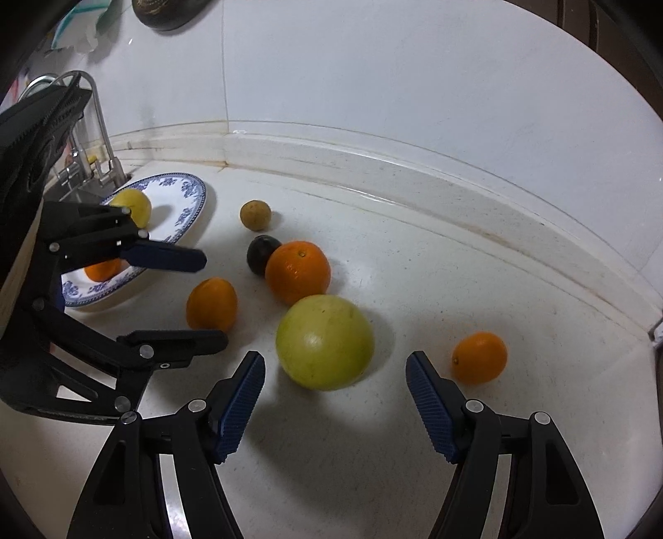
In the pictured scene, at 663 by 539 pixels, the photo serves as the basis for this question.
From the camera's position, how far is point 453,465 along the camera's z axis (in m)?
0.102

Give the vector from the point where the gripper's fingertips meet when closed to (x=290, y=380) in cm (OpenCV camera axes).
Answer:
(-2.6, 1.6, 0.3)

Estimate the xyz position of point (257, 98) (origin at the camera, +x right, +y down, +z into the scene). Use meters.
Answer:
(-0.090, -0.216, 0.228)

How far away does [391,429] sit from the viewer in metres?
0.118

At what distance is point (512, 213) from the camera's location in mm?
199

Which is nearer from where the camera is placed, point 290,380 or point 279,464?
point 279,464

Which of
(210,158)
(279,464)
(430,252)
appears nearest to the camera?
(279,464)

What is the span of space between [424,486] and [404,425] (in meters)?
0.038

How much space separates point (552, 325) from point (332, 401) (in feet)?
0.655

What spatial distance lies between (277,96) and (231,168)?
11.7 cm

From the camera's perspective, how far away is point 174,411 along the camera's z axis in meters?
0.111

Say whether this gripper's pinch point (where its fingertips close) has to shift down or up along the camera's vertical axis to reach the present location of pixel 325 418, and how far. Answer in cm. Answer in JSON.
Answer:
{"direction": "down", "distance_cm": 3.3}

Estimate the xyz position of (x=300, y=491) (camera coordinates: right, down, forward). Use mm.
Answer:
(-17, 100, 94)

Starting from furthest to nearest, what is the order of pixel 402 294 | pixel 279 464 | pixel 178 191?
pixel 178 191 > pixel 402 294 > pixel 279 464

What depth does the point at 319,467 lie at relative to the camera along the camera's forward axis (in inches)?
4.06

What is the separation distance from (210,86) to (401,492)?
0.434 metres

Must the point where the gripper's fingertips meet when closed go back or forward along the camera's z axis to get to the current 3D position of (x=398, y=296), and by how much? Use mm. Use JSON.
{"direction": "forward", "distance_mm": 46}

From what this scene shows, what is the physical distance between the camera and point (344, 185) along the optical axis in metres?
0.260

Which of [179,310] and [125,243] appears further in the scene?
[179,310]

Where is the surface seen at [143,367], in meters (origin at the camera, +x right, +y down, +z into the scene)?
(-0.082, 0.035, 0.082)

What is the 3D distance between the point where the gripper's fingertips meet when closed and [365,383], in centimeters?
2.4

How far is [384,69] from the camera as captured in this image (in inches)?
6.52

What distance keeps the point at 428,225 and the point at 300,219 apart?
12.2 cm

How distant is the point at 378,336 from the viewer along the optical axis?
0.154 meters

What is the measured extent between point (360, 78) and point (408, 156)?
91mm

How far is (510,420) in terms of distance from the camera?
0.065m
